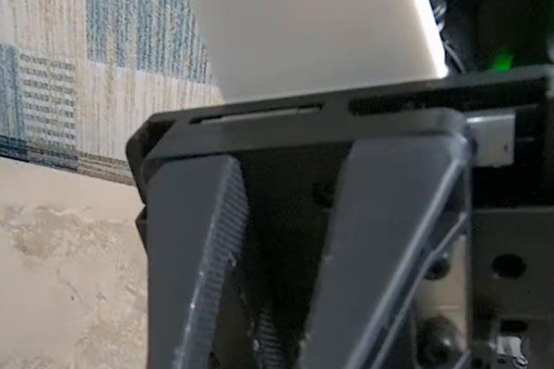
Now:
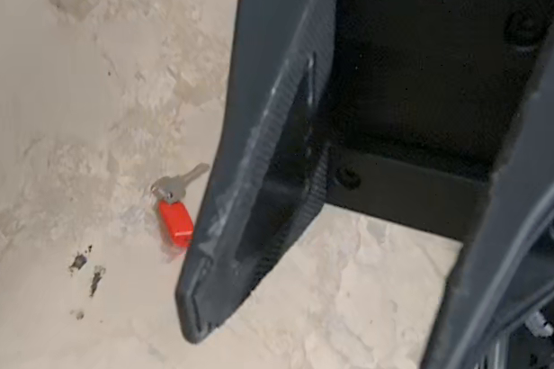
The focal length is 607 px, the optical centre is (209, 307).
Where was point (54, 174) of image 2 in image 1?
out of view
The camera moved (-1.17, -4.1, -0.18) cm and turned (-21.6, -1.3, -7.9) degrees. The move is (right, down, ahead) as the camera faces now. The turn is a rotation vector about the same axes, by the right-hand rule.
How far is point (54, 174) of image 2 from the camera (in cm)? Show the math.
Match in image 1: out of view, so can't triangulate
Estimated depth ≈ 46.4 cm
